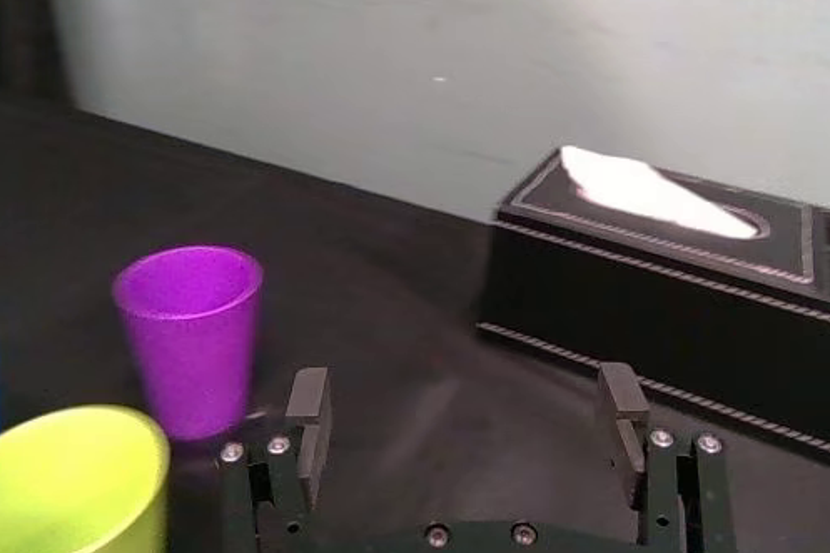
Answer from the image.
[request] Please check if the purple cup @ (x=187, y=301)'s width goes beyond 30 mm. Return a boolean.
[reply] true
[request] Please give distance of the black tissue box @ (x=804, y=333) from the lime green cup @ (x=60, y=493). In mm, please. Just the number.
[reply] 334
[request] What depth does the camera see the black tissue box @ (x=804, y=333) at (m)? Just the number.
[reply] 0.324
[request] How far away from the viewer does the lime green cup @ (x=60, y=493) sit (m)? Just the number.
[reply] 0.234
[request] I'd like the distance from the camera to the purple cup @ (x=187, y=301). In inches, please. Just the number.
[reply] 13.9
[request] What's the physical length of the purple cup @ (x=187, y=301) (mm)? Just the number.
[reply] 95
